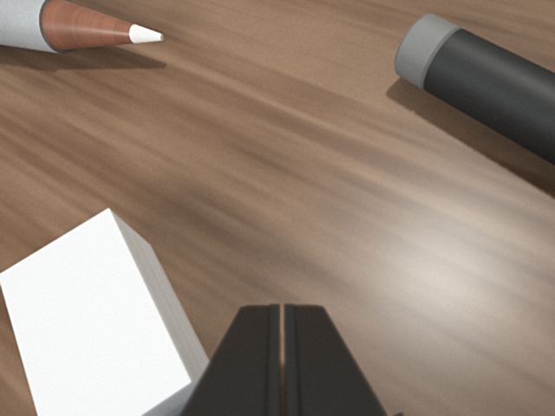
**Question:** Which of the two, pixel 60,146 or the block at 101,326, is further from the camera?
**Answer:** Pixel 60,146

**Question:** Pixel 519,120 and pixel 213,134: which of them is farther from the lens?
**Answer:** Pixel 213,134

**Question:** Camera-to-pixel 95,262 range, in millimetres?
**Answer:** Approximately 92 millimetres

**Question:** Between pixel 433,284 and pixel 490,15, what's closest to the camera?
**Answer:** Pixel 433,284

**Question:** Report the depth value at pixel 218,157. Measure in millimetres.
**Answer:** Approximately 126 millimetres

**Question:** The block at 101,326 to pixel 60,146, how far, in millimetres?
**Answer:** Approximately 76 millimetres

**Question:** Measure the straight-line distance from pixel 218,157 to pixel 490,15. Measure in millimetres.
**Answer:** Approximately 92 millimetres

